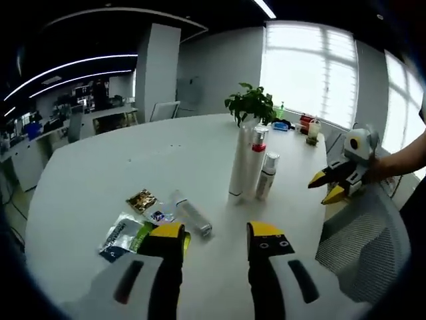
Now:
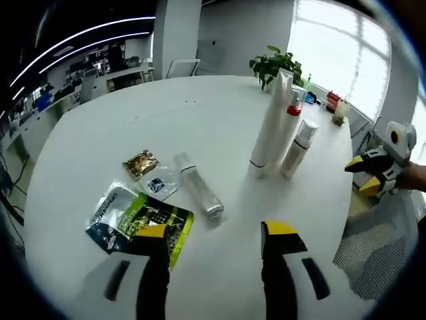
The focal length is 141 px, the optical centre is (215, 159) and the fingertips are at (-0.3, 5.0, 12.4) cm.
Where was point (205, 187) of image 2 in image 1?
[196, 214]
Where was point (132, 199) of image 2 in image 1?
[139, 227]
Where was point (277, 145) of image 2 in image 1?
[249, 176]
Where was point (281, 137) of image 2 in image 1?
[251, 169]
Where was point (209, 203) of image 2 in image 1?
[201, 223]
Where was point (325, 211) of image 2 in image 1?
[298, 220]
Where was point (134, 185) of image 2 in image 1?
[139, 216]
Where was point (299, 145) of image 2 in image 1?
[266, 173]
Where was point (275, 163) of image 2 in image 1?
[250, 190]
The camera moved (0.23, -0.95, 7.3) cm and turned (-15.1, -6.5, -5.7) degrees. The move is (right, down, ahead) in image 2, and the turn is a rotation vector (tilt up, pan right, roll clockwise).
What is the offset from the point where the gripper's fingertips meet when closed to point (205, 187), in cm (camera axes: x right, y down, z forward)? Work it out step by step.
In image 1: (196, 214)
Lens distortion: too large to triangulate
Estimated depth ≈ 19.4 cm
Right of the camera = (x - centre x) × depth / focal length = (205 - 215) × 19.4 / 141 = -1.4 cm
Down from the camera = (y - centre y) × depth / focal length = (187 - 159) × 19.4 / 141 = 3.9 cm
Offset = (right, down, depth) - fingertips = (-1.4, 3.9, 19.4) - (-0.3, 5.0, 12.4) = (-1.1, -1.1, 7.0) cm
Is that point where the fingertips would close? no
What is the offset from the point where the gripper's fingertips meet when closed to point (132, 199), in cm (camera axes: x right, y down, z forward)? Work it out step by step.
In image 1: (139, 227)
Lens distortion: too large to triangulate
Estimated depth ≈ 18.9 cm
Right of the camera ≈ -13.2 cm
Down from the camera ≈ 6.2 cm
Offset = (right, down, depth) - fingertips = (-13.2, 6.2, 18.9) - (-0.3, 5.0, 12.4) = (-12.9, 1.2, 6.5) cm
Is that point where the fingertips would close? no
